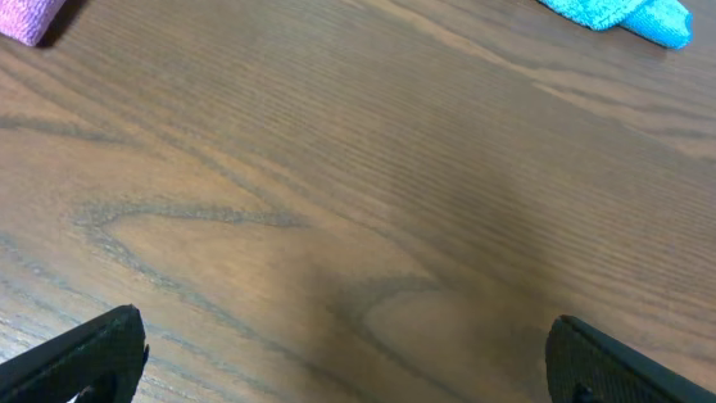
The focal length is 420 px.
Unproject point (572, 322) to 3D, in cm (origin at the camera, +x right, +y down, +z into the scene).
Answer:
(4.6, 2.6, 9.0)

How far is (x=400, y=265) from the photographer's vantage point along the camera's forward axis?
23.3 cm

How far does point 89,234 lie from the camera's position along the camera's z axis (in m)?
0.200

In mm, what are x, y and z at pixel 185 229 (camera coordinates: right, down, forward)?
(-90, 14, 213)

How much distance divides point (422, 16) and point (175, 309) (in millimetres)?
272

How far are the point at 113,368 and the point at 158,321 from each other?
12.1 centimetres

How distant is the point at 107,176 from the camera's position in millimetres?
214

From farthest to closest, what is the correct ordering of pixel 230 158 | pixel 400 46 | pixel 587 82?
pixel 587 82 > pixel 400 46 > pixel 230 158

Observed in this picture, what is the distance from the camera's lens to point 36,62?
0.759 ft

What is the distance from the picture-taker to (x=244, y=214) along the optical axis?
224 millimetres

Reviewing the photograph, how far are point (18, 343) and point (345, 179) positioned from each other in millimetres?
175

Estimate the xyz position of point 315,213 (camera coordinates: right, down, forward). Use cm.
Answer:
(-2.4, 0.7, 23.4)

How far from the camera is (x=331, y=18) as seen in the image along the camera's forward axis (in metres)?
0.300

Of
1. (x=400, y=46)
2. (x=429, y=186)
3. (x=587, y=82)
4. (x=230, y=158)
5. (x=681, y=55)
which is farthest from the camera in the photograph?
(x=681, y=55)

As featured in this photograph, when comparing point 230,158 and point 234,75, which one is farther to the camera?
point 234,75

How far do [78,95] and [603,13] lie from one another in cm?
40.2

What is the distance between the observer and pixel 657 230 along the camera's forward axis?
0.935 ft

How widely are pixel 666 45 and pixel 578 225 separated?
0.747ft

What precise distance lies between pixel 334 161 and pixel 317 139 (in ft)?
0.058

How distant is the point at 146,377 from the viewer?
0.182 m

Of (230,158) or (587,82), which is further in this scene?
(587,82)

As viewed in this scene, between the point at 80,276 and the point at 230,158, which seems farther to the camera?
the point at 230,158

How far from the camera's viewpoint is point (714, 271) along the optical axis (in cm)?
28.1
